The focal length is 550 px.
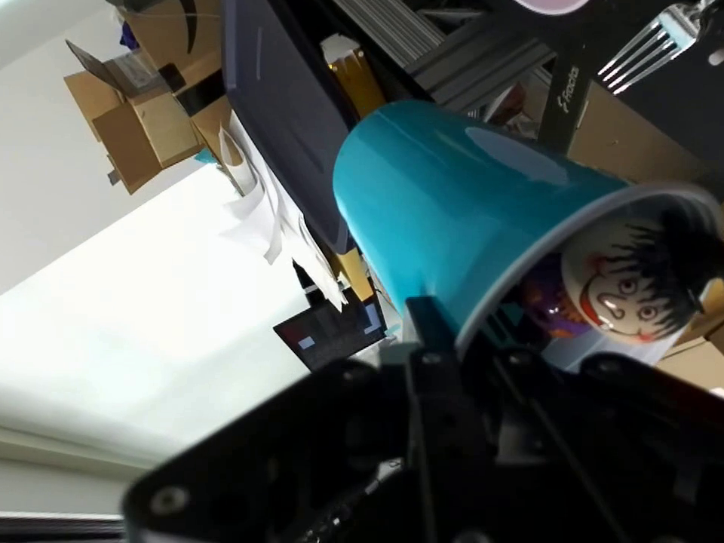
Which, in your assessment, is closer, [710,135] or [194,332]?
[710,135]

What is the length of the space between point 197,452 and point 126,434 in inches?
117.76

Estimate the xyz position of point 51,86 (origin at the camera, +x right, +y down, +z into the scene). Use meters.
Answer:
(-0.682, -0.407, 1.185)

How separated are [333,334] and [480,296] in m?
1.945

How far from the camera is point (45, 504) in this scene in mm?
2333

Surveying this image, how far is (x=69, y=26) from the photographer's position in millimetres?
1129

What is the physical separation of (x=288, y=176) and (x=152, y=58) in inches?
17.91

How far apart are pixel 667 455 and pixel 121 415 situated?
9.330 feet

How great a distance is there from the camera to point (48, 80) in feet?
3.852

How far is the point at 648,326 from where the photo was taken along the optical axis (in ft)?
0.518

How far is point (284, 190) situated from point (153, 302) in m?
1.541

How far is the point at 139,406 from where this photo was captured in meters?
2.613

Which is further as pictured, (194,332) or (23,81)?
(194,332)

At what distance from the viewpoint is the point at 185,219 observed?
1.922 m

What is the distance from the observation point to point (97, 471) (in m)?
2.729

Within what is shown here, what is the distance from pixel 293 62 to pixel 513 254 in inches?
23.02

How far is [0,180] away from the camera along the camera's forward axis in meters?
1.261

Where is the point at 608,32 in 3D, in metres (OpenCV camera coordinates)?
(0.163, -0.159, 0.376)

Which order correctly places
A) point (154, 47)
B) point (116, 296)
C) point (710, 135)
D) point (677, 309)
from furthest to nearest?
point (116, 296) > point (154, 47) > point (710, 135) > point (677, 309)

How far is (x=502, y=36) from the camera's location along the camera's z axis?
1.610ft

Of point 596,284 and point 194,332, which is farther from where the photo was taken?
point 194,332

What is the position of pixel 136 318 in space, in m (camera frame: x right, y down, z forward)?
(-0.893, 0.187, 2.153)

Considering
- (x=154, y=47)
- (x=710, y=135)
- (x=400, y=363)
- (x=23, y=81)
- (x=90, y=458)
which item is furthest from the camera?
(x=90, y=458)
